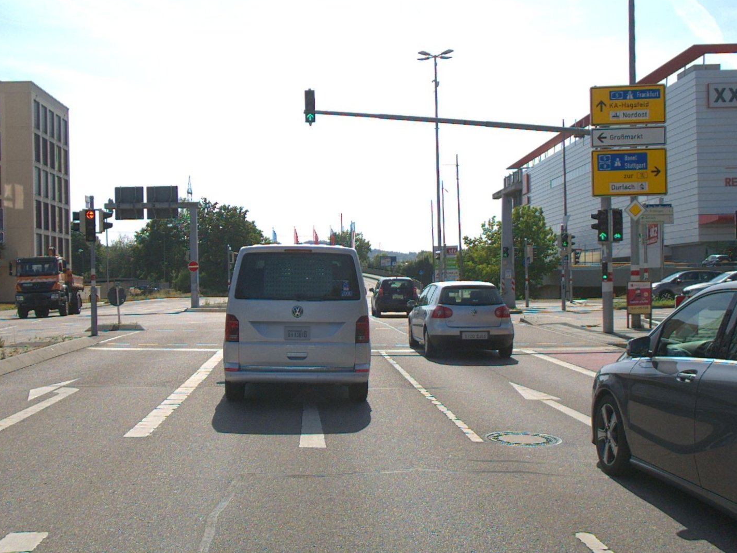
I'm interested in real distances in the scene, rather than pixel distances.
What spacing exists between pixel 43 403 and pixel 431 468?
5.55m

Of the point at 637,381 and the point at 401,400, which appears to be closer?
the point at 637,381

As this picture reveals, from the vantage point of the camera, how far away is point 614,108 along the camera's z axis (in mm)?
22872

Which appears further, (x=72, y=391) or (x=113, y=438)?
(x=72, y=391)

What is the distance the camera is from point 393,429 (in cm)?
903

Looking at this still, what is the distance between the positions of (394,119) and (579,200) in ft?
17.6

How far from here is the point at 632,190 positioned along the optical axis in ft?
74.9

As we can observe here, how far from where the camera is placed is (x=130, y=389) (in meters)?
11.5

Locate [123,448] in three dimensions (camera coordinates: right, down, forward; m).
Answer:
(-2.23, 1.50, 7.54)

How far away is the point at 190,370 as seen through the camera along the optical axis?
14140 mm

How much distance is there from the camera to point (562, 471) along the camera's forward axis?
22.5 ft

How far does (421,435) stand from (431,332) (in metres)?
8.24

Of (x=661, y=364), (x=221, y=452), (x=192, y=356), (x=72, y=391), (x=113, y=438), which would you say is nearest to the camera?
(x=661, y=364)

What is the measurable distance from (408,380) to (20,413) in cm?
585

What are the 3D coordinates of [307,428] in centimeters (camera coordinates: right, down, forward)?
(-63, 151, 874)

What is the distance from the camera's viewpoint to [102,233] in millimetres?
21953

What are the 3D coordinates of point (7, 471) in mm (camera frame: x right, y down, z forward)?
(-2888, 1486, 6568)

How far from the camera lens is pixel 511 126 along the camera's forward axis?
22.9 metres

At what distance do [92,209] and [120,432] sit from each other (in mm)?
14510

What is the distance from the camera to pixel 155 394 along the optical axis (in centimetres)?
1112

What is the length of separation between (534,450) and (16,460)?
4.56m

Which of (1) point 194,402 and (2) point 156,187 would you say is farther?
(2) point 156,187

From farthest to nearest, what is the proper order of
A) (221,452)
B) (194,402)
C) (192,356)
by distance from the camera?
1. (192,356)
2. (194,402)
3. (221,452)
